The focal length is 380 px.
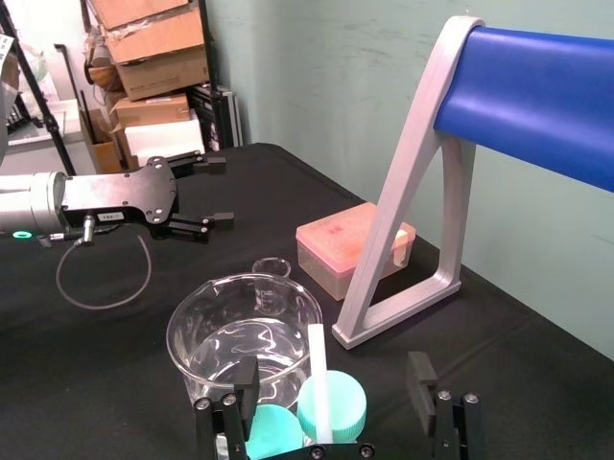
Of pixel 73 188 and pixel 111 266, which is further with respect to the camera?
pixel 111 266

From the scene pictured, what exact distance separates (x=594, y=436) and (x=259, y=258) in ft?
1.198

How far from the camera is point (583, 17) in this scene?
50.6cm

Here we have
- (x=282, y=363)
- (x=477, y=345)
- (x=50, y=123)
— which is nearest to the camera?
(x=282, y=363)

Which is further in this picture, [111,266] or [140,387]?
[111,266]

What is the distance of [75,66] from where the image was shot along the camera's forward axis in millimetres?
2137

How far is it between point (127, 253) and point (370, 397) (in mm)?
353

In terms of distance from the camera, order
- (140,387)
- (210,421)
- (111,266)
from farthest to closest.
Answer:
(111,266), (140,387), (210,421)

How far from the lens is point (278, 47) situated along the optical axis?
1.218 meters

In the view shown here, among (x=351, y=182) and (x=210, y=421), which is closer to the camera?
(x=210, y=421)

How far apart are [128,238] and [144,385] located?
0.251 meters

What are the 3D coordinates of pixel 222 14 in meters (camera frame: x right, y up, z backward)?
(-0.362, 0.904, -1.528)

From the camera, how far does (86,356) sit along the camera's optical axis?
1.160 feet

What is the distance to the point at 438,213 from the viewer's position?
84.9 centimetres

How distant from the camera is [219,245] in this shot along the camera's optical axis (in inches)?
19.75

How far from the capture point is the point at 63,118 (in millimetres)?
1176

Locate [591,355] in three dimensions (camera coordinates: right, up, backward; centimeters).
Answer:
(26.7, -11.4, -35.6)

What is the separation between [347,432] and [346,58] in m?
0.947

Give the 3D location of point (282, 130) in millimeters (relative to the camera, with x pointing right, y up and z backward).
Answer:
(-104, 386, -1384)

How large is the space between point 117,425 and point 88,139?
1.243 m

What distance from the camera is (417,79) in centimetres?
77.7

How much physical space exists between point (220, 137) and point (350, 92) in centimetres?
40.9

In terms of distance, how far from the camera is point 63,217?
1.100 ft
